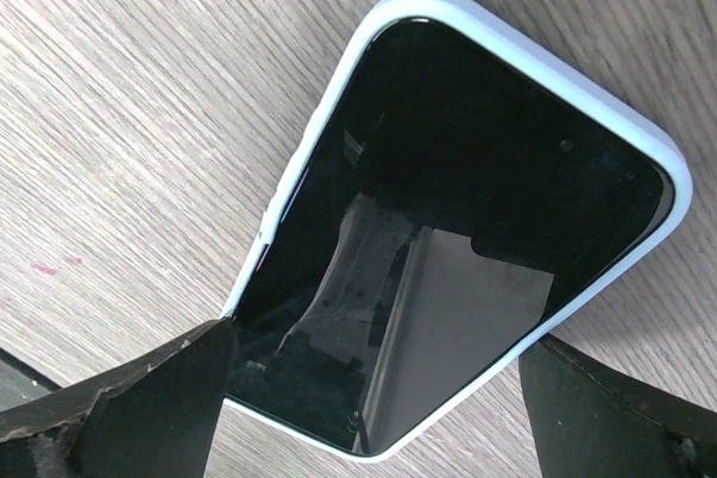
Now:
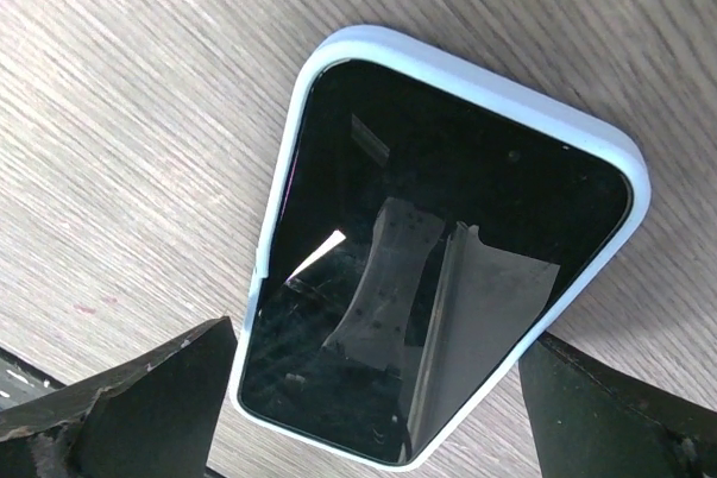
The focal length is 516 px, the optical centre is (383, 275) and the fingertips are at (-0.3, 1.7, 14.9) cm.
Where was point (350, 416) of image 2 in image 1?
[326, 402]
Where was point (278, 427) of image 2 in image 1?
[247, 409]
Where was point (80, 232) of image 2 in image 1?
[48, 180]
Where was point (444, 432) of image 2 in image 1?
[424, 424]
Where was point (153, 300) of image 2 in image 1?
[123, 263]
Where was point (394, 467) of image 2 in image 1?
[361, 458]
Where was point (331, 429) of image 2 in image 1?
[303, 415]
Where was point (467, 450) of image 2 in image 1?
[442, 442]
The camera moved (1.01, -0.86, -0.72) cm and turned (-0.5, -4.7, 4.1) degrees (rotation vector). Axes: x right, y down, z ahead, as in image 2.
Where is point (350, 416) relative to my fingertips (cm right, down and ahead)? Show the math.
In image 1: (326, 402)
Lens distortion: small
Without the rotation = (326, 402) rotated by (0.5, 4.7, -4.1) degrees = (378, 399)
Disparity in x = 378 − 350 = 28 px
Pixels from centre = 378 − 383 = -5 px
Depth = (focal length × move right − pixels from centre × move ahead) ÷ disparity = (516 × 1.01 − (-5) × (-0.72)) ÷ 28 = (521.16 − 3.6) ÷ 28 = 517.56 ÷ 28 = 18.5 cm
Right of the camera = (x − centre x) × depth ÷ focal length = (350 − 383) × 18.5 ÷ 516 = -1.2 cm
Down from the camera = (y − centre y) × depth ÷ focal length = (416 − 275) × 18.5 ÷ 516 = 5.1 cm
From the fingertips = (right, down, depth) − fingertips = (-1.2, 5.1, 18.5) − (-0.3, 1.7, 14.9) = (-0.9, 3.4, 3.6) cm
Would closing now pinch that exact spot? no
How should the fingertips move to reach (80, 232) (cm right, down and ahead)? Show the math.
In image 1: (48, 180)
Lens distortion: small
Without the rotation = (48, 180) rotated by (0.5, 4.7, -4.1) degrees = (99, 202)
Disparity in y = 202 − 232 = -30 px
Pixels from centre = 202 − 275 = -73 px
Depth = (focal length × move down − pixels from centre × move ahead) ÷ disparity = (516 × (-0.86) − (-73) × (-0.72)) ÷ (-30) = (-443.76 − 52.56) ÷ (-30) = -496.32 ÷ (-30) = 16.5 cm
Right of the camera ≈ -9.8 cm
Down from the camera ≈ -1.4 cm
From the fingertips = (right, down, depth) − fingertips = (-9.8, -1.4, 16.5) − (-0.3, 1.7, 14.9) = (-9.5, -3.1, 1.6) cm
Would closing now pinch that exact spot? no
